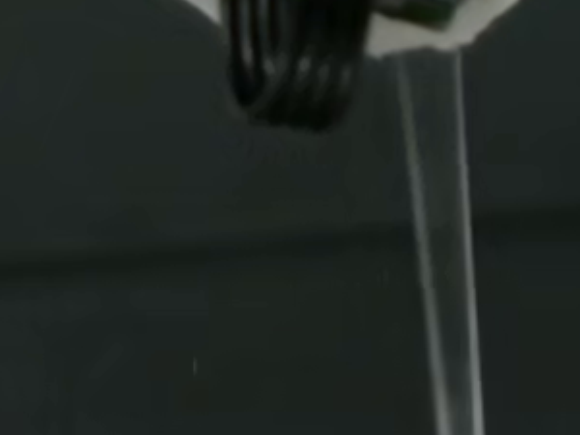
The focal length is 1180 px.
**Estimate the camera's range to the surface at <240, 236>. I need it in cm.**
about 56.7 centimeters

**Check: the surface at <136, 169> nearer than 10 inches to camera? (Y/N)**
N

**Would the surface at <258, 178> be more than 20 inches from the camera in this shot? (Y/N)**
Y

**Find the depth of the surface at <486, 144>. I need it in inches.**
about 24.0 inches

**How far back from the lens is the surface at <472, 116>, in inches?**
about 24.7 inches

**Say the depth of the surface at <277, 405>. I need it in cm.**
about 48.2 centimeters

